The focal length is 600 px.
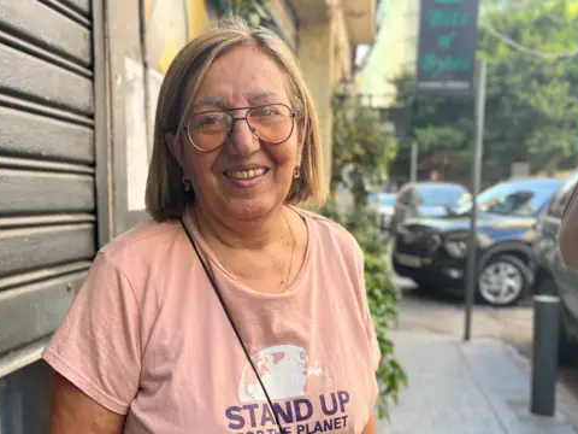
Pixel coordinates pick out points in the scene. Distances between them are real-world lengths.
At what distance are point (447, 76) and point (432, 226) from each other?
2341 millimetres

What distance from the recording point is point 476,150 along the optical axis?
6.21 meters

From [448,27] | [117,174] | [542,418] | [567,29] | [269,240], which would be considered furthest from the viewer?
[567,29]

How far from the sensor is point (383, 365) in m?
3.61

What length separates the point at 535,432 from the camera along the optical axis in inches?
161

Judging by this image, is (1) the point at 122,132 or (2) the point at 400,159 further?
(2) the point at 400,159

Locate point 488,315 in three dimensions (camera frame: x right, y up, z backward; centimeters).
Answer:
(262, -129, -799)

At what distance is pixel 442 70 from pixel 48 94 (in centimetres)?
585

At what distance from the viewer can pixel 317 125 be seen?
1667 millimetres

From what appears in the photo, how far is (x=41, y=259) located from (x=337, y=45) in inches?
315

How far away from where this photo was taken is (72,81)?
224 centimetres

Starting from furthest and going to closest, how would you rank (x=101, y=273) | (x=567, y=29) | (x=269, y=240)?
(x=567, y=29)
(x=269, y=240)
(x=101, y=273)

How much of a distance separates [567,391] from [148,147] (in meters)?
4.15

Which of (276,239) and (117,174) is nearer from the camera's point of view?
(276,239)

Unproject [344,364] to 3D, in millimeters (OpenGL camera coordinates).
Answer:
(133, -352, -1435)

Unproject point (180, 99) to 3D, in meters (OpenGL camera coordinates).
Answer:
(-0.26, 0.28, -1.41)

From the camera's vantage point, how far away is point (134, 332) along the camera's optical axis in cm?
125

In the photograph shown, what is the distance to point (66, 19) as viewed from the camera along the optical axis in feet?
7.17

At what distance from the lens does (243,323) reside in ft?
4.45

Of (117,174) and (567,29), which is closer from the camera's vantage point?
(117,174)

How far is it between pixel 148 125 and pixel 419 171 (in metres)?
30.4

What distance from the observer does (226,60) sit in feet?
4.55

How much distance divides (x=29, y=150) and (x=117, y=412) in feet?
3.48
